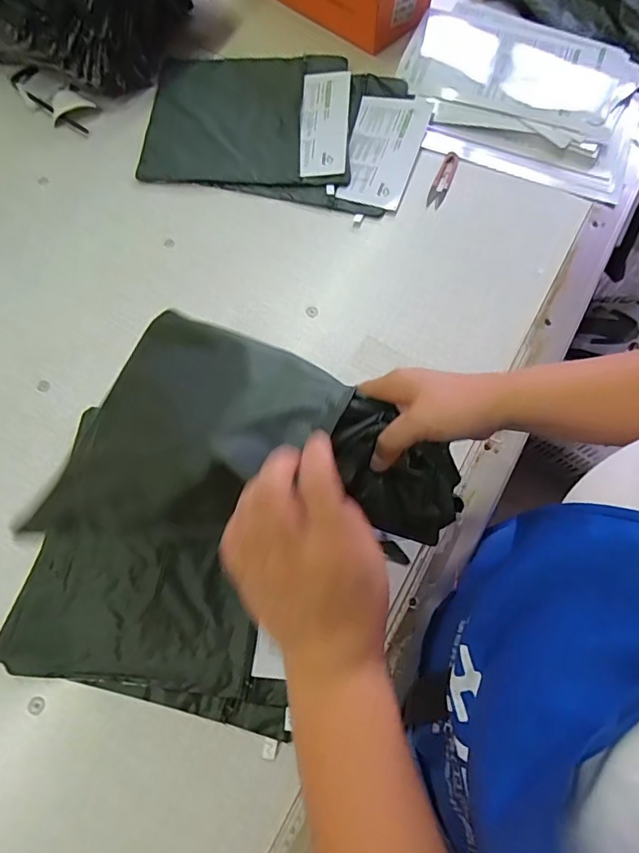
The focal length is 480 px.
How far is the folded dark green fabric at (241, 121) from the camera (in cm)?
71.5
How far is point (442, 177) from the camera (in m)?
0.684
